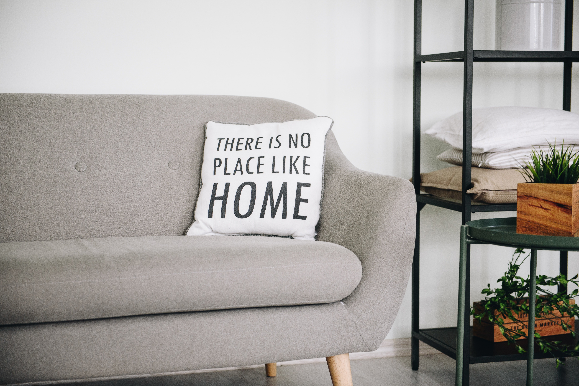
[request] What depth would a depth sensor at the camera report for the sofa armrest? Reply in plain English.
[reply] The sofa armrest appears at a camera distance of 2.42 meters.
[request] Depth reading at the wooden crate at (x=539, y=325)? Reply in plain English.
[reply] The wooden crate at (x=539, y=325) sits 2.90 meters from the camera.
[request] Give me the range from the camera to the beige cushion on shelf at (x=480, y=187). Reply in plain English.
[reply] The beige cushion on shelf at (x=480, y=187) sits 2.70 meters from the camera.
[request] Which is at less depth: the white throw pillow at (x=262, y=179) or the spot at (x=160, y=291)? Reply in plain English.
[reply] Looking at the white throw pillow at (x=262, y=179) and the spot at (x=160, y=291), what sits nearer the lens is the spot at (x=160, y=291).
